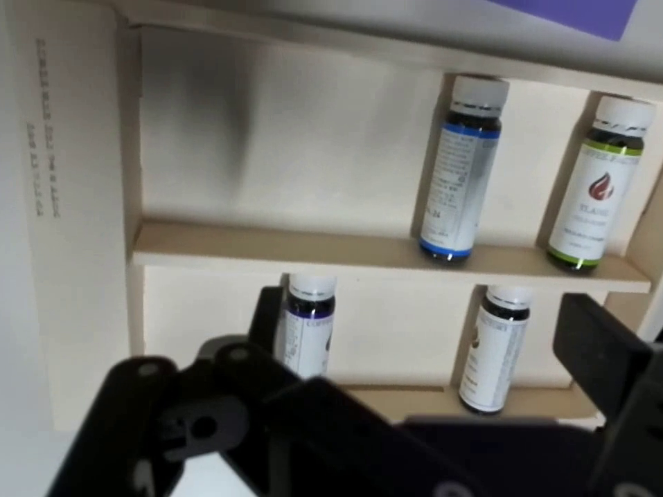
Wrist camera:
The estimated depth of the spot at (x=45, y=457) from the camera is 0.264m.
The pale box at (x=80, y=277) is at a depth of 0.200m.
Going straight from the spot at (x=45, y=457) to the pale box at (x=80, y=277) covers 0.128m.
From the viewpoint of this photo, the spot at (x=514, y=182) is 0.237m away.
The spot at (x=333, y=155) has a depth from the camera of 0.220m.
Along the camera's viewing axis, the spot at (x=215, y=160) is 0.213m out.
